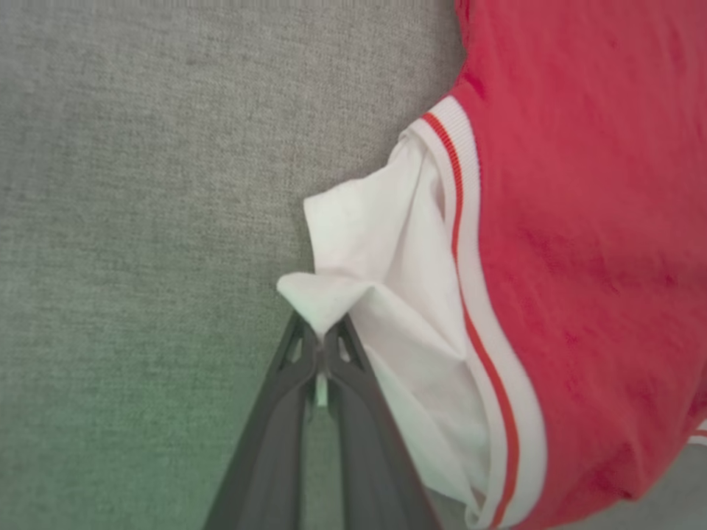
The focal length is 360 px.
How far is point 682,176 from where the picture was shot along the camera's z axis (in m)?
0.167

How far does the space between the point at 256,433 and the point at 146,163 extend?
81 mm

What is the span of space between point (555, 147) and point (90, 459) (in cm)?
18.7

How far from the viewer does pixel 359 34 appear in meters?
0.124

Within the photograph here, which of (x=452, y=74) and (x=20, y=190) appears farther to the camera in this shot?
(x=452, y=74)

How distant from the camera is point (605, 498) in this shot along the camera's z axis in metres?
0.129

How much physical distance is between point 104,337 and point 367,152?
97 mm

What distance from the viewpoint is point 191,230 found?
0.335ft

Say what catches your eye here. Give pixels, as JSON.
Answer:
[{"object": "white sleeve", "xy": [387, 295]}]

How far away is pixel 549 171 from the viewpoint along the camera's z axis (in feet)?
0.441

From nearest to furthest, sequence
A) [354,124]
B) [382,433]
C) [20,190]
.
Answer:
[382,433], [20,190], [354,124]

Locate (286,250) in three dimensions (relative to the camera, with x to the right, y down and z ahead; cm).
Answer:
(-2.1, -0.5, 11.2)

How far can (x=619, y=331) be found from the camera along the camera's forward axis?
0.143 metres

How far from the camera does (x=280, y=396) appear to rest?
0.222ft

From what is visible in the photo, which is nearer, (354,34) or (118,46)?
(118,46)

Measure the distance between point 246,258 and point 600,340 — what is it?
0.130 metres

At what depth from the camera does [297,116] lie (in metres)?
0.114

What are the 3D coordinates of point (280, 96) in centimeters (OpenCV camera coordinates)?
(-2.3, -5.4, 11.2)
